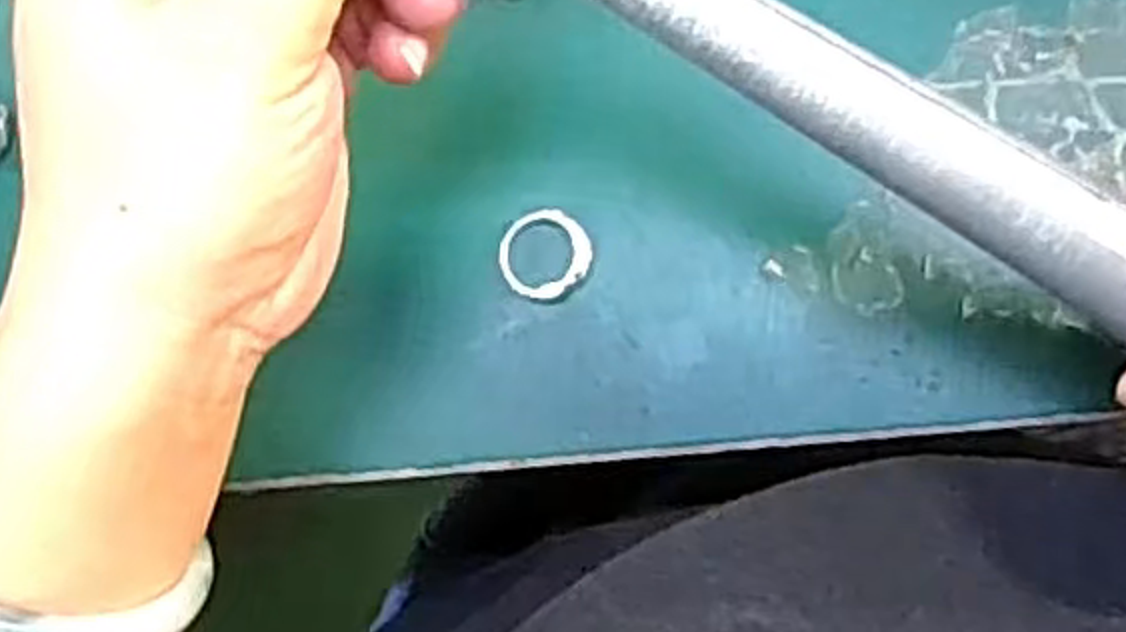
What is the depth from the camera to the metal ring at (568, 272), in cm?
30.8
